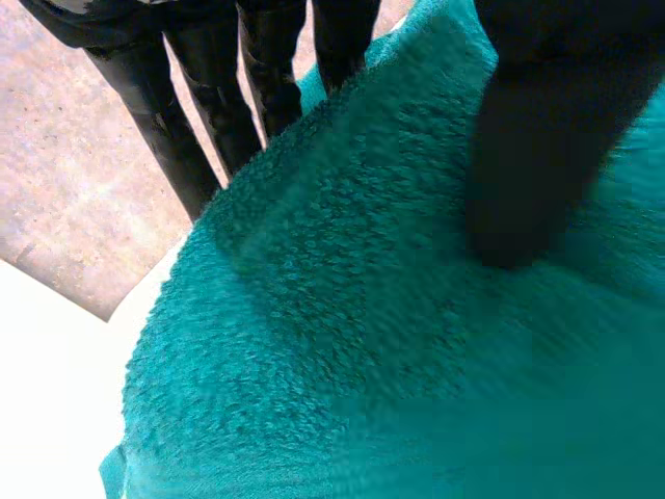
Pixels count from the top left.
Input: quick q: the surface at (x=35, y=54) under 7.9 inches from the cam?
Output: no
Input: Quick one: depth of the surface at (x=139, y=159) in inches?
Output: 21.8 inches
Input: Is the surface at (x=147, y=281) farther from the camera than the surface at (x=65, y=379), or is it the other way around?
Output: the surface at (x=147, y=281)
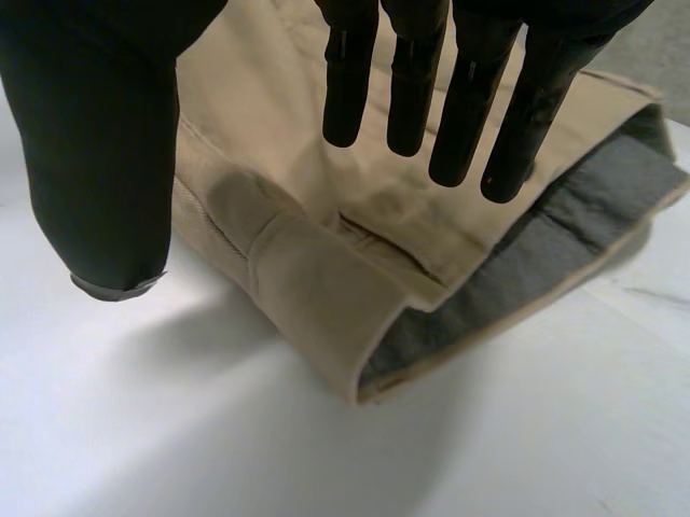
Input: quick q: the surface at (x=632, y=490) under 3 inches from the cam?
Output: no
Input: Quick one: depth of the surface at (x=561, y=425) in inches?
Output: 5.5 inches
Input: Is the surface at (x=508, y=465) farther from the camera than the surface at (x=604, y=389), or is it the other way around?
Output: the surface at (x=604, y=389)
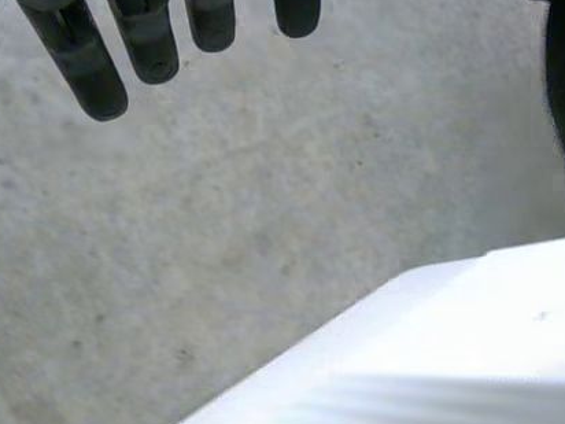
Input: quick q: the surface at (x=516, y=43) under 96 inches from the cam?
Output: yes
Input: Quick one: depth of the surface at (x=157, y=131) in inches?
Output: 29.7 inches
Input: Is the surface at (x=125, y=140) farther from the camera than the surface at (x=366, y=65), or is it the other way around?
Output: the surface at (x=366, y=65)
